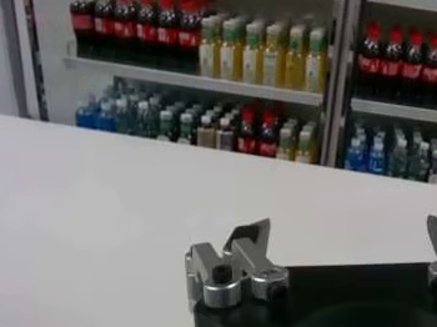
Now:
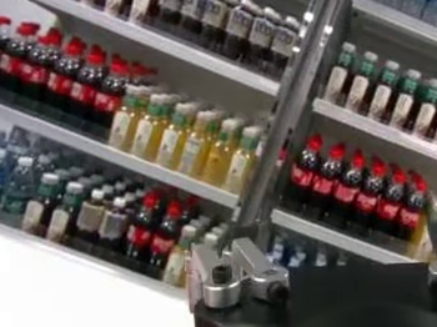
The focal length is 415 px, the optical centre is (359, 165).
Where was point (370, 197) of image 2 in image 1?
[434, 69]
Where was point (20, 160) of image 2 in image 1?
[139, 105]
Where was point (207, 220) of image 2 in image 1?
[295, 121]
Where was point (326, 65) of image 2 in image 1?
out of view
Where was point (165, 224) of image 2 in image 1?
[265, 131]
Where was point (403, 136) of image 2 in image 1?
out of view
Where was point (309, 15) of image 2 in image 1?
out of view
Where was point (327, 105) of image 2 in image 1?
out of view
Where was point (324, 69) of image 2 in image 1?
out of view
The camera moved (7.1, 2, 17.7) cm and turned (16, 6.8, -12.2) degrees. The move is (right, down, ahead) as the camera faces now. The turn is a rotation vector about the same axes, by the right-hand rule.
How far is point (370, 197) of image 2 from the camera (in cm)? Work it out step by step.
In image 1: (434, 69)
Lens distortion: small
Without the rotation = (434, 69) rotated by (-16, -6.8, 12.2) degrees = (389, 199)
Shift in x = 389 - 370 = 19 px
Pixels from centre = 389 - 359 = 30 px
Depth = (focal length · move right - pixels from centre · move ahead) / shift = (415 · 7.1 - 30 · 17.7) / 19 = (2946.5 - 531) / 19 = 2415.5 / 19 = 127.1 cm
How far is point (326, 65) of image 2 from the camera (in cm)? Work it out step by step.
In image 1: out of view, so can't triangulate
Estimated depth ≈ 119.5 cm
